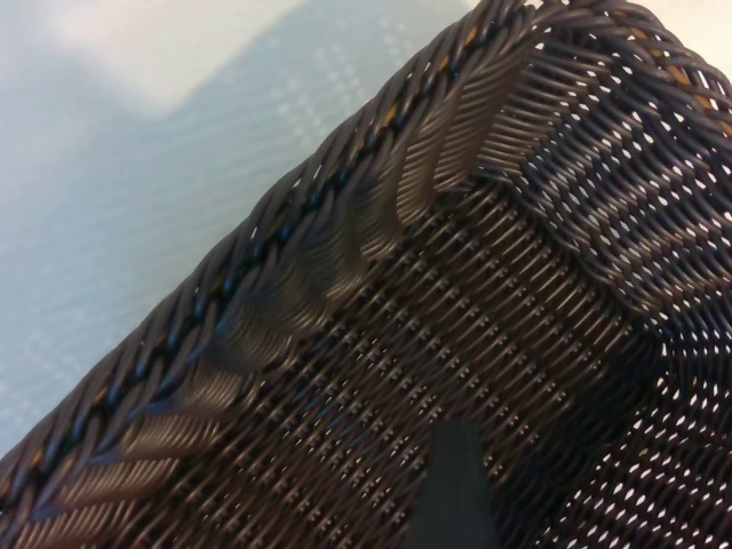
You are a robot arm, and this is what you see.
Question: Say the depth of pixel 516,483. (in inches) Leave out the unit.
Answer: 11.6

Question: Along the viewing direction, how far away is pixel 88,345? (in inches) Leave out the unit.
Answer: 9.9

Question: Give the 3D distance separating pixel 347,381 and pixel 623,397. (in inches) Leave out the unit.
Answer: 5.7

Question: Tell me how far into the scene pixel 100,321 sits, measured from the camera. (in inches) Leave out the unit.
Answer: 10.0

Question: In this picture, how far from the camera is pixel 623,397? (in inches) Leave out the unit.
Answer: 12.1

Question: What's the camera's distance to pixel 591,212? (in inches) Leave out the unit.
Answer: 11.0

Question: Range to pixel 397,370? (in inches) Leave out the unit.
Answer: 11.0

